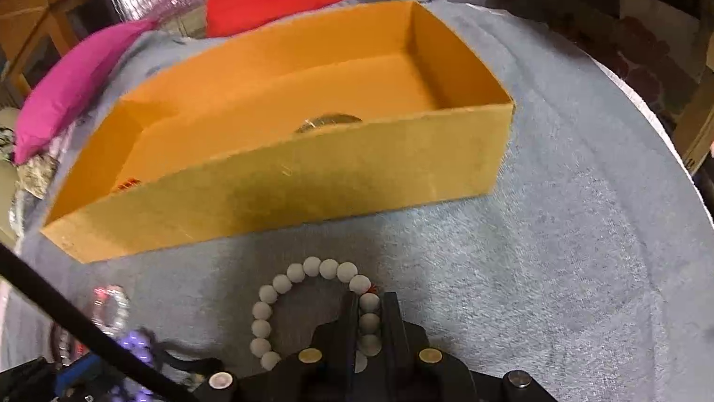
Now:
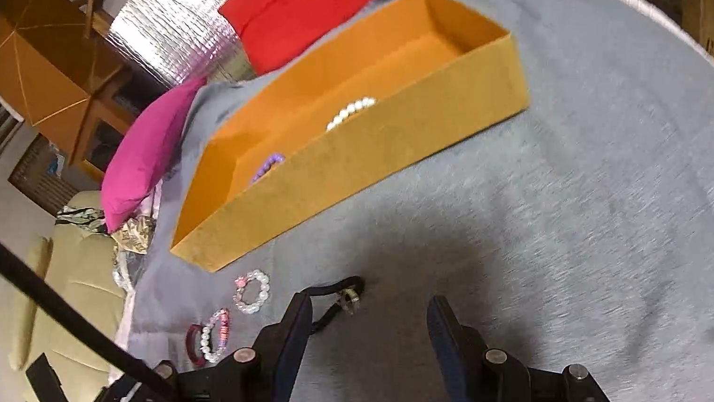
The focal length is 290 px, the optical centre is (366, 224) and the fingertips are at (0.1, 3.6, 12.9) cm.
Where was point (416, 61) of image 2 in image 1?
[373, 78]
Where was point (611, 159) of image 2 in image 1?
[567, 295]
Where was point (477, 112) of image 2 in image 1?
[426, 180]
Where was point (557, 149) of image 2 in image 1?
[507, 264]
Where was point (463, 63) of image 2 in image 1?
[438, 118]
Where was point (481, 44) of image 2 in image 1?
[470, 103]
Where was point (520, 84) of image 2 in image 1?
[493, 166]
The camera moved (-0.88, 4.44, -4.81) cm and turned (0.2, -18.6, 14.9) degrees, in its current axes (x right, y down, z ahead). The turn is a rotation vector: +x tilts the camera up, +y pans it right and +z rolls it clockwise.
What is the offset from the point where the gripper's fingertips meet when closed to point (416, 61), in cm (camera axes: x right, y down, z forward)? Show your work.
In image 1: (373, 78)
Lens distortion: too large to triangulate
Depth by eye ≈ 27.5 cm
Right of the camera ≈ 5.4 cm
Down from the camera ≈ -17.5 cm
From the fingertips = (right, down, depth) - fingertips = (5.4, -17.5, 27.5) - (0.1, 3.6, 12.9) = (5.3, -21.1, 14.6) cm
Would the fingertips close on that exact spot? no
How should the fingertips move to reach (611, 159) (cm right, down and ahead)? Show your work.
In image 1: (567, 295)
Lens distortion: too large to triangulate
Depth by eye ≈ 12.6 cm
Right of the camera ≈ 14.9 cm
Down from the camera ≈ -4.0 cm
From the fingertips = (right, down, depth) - fingertips = (14.9, -4.0, 12.6) - (0.1, 3.6, 12.9) = (14.8, -7.6, -0.3) cm
Would the fingertips close on that exact spot? no
